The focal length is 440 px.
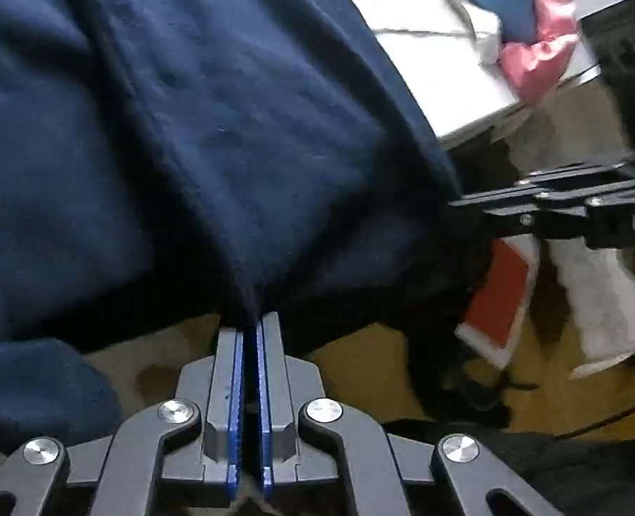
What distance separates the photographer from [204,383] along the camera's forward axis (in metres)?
0.09

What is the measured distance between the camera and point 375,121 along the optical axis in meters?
0.17

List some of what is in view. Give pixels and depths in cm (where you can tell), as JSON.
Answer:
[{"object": "dark navy garment", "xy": [31, 69], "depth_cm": 11.7}, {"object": "white table", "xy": [443, 62]}]

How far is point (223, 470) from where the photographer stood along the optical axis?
7.4 centimetres

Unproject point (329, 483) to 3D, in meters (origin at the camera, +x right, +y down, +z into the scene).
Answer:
(0.004, 0.042, 0.073)

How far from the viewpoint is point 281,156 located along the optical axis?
0.487 feet

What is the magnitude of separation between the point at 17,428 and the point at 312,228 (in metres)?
0.11

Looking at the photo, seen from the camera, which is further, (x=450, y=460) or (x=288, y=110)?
(x=288, y=110)

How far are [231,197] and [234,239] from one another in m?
0.02

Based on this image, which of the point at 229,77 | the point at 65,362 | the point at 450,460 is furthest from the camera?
the point at 229,77

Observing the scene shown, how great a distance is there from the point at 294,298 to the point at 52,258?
76mm

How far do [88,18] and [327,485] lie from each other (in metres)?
0.16

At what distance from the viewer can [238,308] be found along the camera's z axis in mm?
118

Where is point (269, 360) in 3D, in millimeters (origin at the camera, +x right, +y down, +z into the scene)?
(-11, 25, 103)

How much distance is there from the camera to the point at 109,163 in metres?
0.13

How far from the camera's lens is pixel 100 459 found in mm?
67

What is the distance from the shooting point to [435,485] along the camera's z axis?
7.2 centimetres

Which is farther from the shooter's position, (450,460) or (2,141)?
(2,141)
